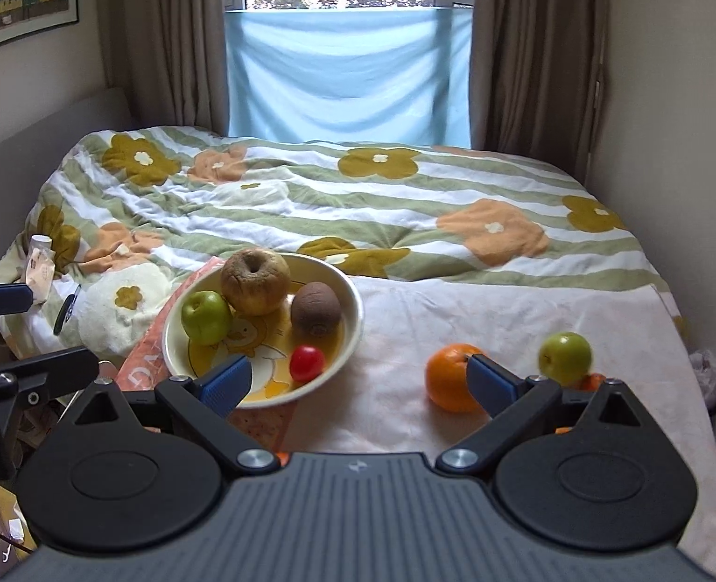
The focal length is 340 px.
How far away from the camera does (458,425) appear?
270 mm

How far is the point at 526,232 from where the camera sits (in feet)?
2.62

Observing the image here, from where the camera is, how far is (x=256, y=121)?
1.48 m

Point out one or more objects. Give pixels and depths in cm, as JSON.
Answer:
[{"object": "orange", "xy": [448, 378], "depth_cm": 26.2}, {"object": "bowl", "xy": [352, 287], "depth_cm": 34.8}, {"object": "little red tomato", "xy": [306, 362], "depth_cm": 28.9}]

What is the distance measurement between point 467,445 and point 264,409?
25.4 cm

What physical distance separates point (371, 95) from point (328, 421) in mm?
1462

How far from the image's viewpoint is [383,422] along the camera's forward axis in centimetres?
27.5

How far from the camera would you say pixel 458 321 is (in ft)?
1.17

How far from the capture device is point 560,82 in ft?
3.46

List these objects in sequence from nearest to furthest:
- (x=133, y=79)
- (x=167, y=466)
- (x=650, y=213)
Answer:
(x=167, y=466)
(x=650, y=213)
(x=133, y=79)

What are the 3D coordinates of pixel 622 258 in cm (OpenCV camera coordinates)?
(64.7, -7.1, 66.8)

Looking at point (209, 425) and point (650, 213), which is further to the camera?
point (650, 213)

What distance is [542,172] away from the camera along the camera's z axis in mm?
1104

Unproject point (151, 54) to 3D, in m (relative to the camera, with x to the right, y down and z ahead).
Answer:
(-0.924, -1.039, 1.074)

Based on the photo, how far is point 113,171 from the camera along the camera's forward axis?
3.006 feet

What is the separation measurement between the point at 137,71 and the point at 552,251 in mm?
1785

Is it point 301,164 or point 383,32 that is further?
point 383,32

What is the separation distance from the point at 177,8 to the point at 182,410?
165.0 cm
